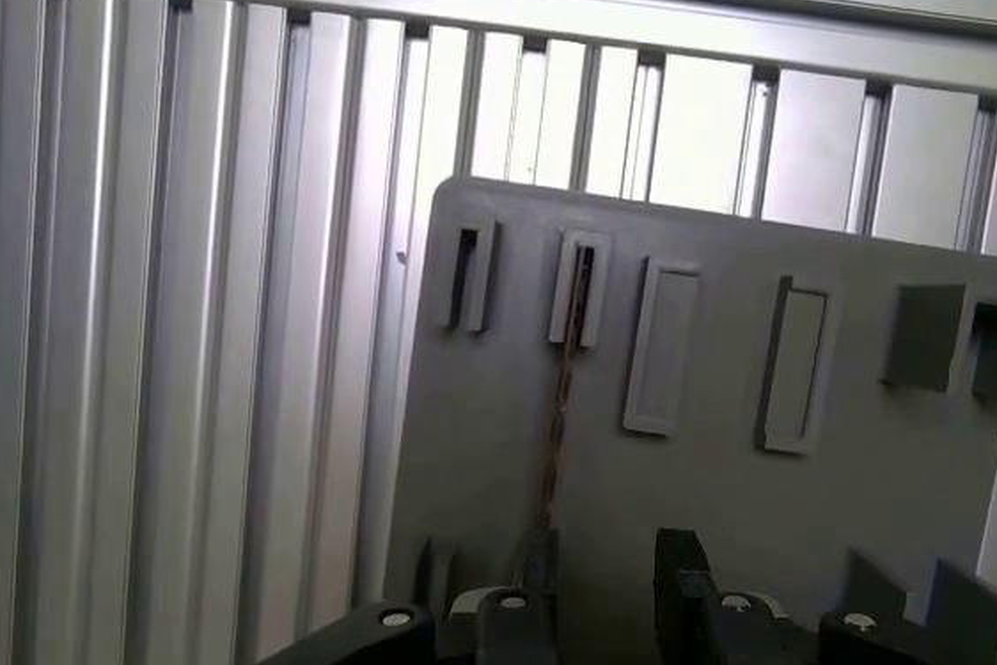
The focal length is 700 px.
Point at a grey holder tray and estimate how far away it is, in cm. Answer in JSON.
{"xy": [793, 392], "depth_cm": 23.2}
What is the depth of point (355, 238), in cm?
24.0
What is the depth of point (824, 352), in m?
0.231
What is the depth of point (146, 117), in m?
0.235
